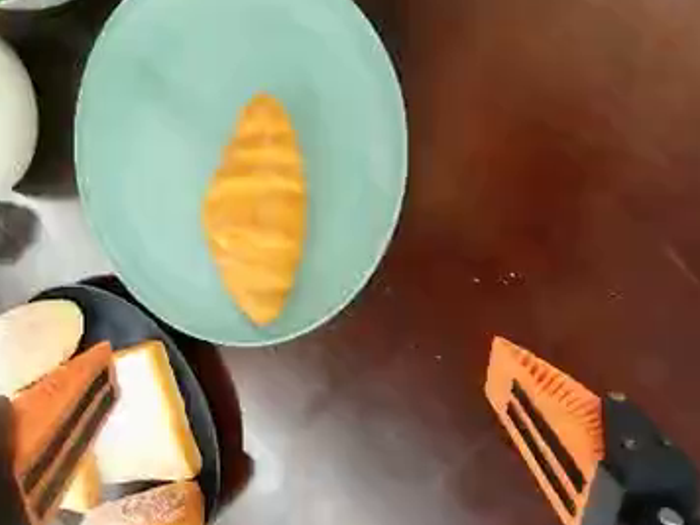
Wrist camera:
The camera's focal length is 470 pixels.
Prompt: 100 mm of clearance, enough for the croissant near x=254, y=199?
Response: Yes.

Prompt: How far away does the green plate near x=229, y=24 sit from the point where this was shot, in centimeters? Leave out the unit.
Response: 29.5

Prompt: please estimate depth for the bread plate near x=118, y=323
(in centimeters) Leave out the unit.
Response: 38.6

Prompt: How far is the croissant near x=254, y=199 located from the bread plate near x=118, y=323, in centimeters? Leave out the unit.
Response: 18.9

